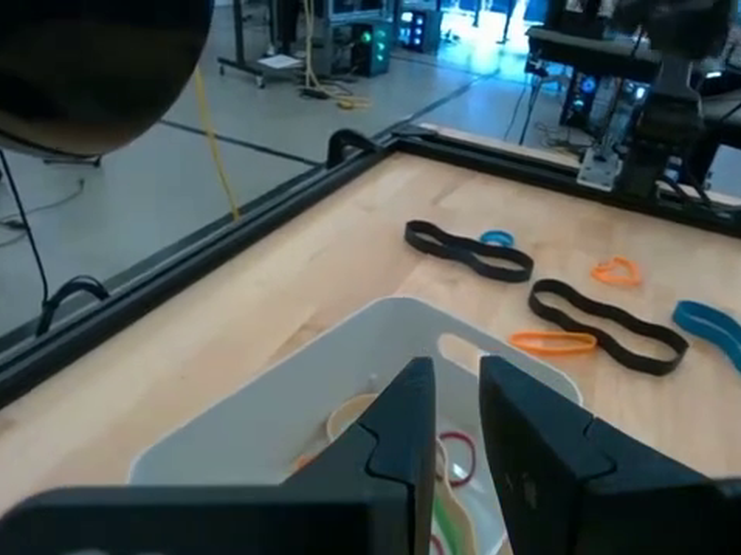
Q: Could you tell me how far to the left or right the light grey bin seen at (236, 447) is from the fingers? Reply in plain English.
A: My estimate is 9.7 cm to the left.
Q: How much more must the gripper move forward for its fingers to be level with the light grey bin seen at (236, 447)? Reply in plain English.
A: I'd say 11.3 cm.
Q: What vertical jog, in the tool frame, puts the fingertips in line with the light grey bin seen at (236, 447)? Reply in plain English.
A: 10.9 cm down relative to the gripper axis.
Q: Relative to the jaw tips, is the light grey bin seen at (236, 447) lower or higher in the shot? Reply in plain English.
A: In the shot, the light grey bin seen at (236, 447) appears lower than the jaw tips.
